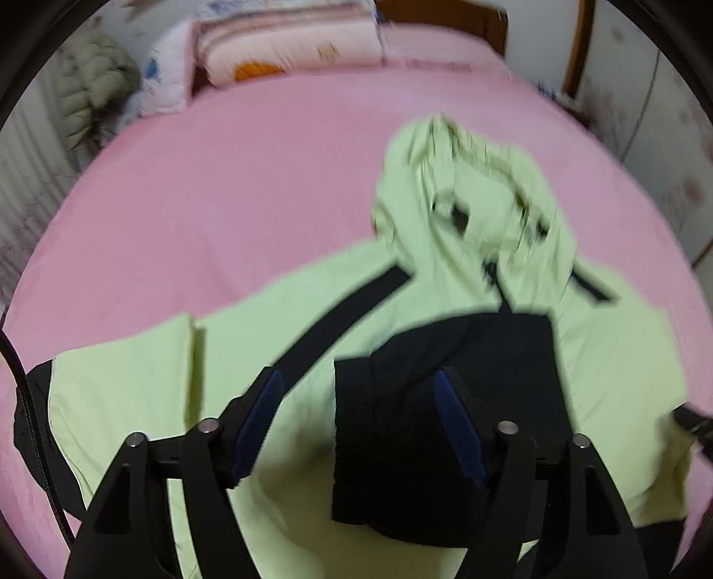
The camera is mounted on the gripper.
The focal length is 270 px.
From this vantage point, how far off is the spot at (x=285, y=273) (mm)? Around 228 millimetres.
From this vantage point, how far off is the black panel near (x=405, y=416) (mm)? Around 145 millimetres.
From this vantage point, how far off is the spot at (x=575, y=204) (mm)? Around 302 millimetres.
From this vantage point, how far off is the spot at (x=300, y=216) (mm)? Around 265 millimetres.
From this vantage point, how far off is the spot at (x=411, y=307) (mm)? Around 189 millimetres.
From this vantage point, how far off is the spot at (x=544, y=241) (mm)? Around 214 millimetres.
